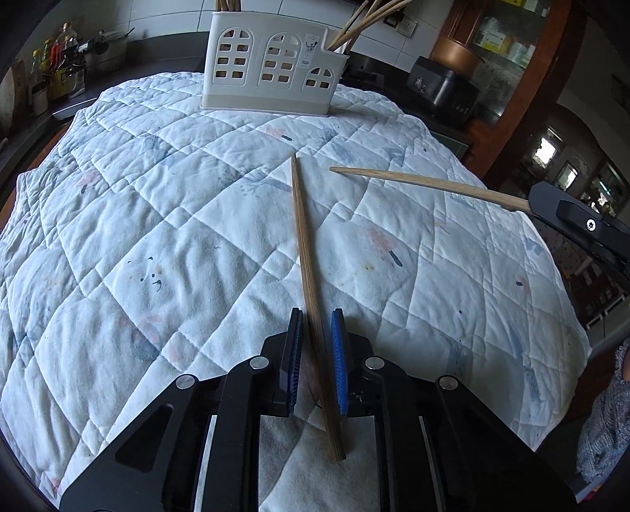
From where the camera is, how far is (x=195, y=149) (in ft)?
0.647

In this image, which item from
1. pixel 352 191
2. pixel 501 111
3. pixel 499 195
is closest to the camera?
pixel 499 195

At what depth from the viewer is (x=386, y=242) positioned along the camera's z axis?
0.603 feet

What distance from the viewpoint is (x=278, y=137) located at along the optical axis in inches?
9.70

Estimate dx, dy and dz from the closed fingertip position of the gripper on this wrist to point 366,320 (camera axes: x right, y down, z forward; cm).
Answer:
(2.9, 0.4, 0.8)

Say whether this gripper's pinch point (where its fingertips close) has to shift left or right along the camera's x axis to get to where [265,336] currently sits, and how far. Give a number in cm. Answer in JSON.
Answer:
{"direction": "left", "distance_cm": 2.6}

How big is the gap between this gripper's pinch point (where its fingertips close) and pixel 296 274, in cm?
3.0

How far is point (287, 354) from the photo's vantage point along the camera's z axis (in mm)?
83

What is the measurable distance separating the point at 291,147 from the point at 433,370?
0.788 ft

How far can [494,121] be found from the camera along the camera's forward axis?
78.0 centimetres

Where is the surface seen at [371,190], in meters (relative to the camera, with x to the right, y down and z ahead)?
(0.053, -0.063, 0.228)

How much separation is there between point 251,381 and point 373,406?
0.039m

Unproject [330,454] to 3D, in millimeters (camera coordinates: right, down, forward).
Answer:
(6, 94, 86)

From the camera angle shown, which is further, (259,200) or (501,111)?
(501,111)

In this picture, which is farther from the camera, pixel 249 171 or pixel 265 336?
pixel 249 171

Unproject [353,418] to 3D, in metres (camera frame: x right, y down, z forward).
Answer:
(0.018, 0.082, 0.100)

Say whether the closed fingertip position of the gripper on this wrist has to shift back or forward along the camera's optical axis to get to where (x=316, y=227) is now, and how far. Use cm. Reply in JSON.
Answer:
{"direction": "forward", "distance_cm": 4.3}

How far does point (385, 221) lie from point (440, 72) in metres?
0.957

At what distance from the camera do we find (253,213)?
6.47 inches

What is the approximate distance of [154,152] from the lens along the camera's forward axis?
0.181 meters

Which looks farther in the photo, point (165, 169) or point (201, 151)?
point (201, 151)

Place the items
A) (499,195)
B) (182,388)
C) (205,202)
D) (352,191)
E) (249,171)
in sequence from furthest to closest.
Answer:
(352,191)
(249,171)
(205,202)
(499,195)
(182,388)

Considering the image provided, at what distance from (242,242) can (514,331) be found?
246 mm

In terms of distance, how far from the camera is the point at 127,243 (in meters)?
0.122

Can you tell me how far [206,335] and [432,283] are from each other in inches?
6.28

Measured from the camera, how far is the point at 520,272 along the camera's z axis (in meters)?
0.228

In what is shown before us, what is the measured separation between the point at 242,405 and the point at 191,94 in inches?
16.97
